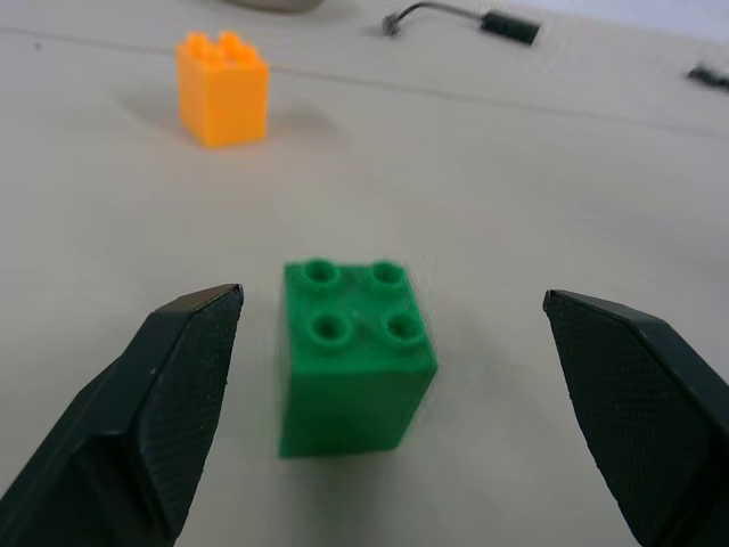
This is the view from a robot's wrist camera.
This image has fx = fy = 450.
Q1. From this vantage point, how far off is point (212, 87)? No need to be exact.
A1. 199 millimeters

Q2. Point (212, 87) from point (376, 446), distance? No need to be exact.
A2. 168 millimeters

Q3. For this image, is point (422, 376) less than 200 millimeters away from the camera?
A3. yes

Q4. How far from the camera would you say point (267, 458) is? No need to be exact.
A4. 108 millimeters

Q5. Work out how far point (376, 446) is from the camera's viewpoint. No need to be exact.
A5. 119 millimeters

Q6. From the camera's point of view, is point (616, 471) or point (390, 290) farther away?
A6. point (390, 290)

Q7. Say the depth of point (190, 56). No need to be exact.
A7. 203 millimeters

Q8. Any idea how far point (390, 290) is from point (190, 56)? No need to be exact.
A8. 163 millimeters

